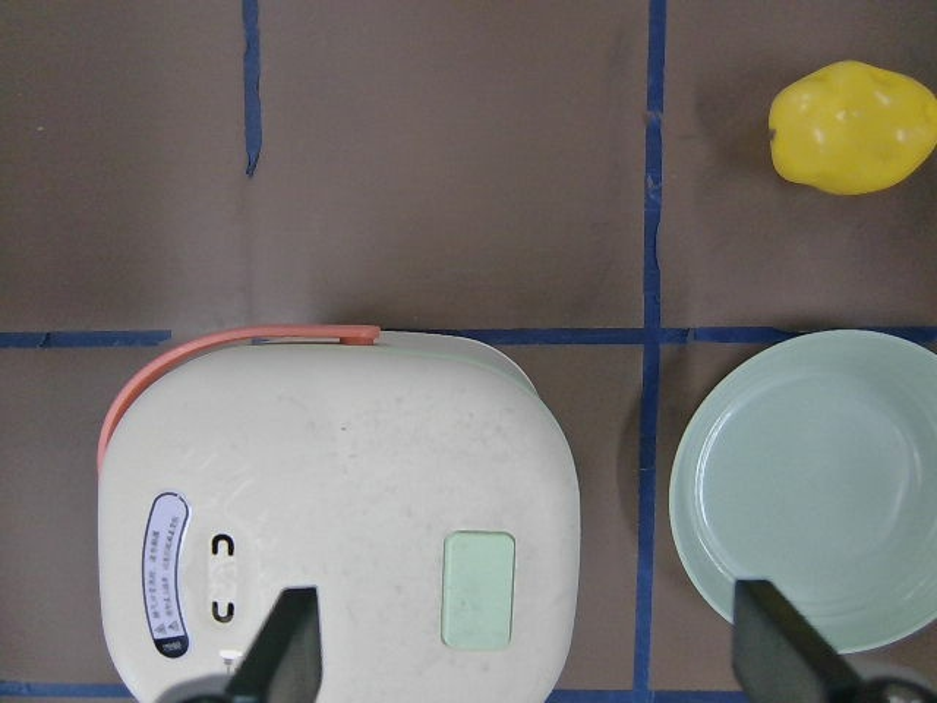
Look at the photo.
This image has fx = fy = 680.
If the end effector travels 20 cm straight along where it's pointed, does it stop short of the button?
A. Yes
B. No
B.
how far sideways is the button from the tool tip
1.0 cm to the left
